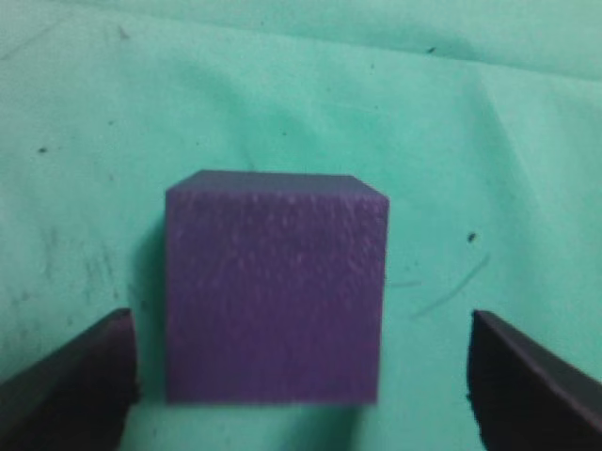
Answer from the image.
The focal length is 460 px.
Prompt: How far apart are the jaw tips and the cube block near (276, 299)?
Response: about 0.6 cm

